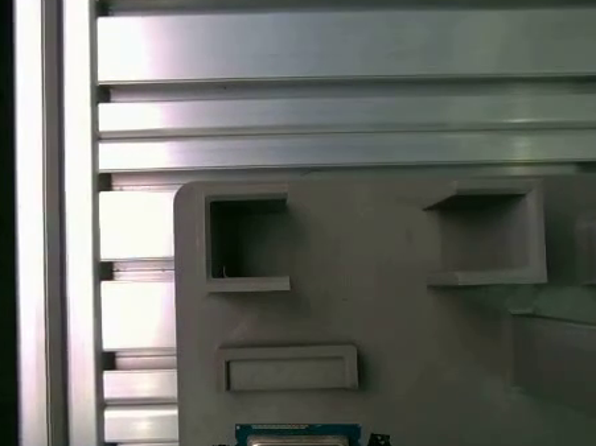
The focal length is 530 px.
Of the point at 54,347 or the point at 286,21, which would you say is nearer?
the point at 54,347

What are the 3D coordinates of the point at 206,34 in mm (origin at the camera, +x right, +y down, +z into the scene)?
(-42, -85, 242)

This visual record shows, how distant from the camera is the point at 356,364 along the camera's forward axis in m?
0.213

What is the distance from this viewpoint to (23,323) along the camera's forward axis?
0.221 m

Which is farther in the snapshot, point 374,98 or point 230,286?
point 374,98

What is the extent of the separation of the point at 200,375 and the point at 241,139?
106 mm

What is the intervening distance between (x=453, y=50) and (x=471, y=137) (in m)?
0.041

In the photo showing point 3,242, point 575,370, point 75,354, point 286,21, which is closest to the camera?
point 575,370

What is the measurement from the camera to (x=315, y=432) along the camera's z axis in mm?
153

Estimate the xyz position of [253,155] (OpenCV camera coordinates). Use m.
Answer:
(-0.020, -0.030, 0.238)

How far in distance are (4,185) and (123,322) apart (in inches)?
39.84

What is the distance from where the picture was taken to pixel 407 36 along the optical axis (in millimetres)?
249

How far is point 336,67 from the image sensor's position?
0.245 metres

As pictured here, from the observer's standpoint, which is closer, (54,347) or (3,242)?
(54,347)

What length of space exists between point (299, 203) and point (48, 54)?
133 mm

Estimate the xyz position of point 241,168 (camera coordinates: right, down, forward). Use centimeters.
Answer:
(-2.6, -2.4, 23.7)

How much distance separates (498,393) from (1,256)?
1.089 m

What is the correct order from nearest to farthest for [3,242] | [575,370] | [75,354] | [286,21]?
[575,370] → [75,354] → [286,21] → [3,242]

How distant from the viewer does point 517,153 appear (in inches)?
9.73

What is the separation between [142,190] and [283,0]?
10.9 cm

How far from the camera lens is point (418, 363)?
0.226 metres

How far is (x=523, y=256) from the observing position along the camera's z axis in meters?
0.200

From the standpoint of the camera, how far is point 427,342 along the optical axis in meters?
0.227
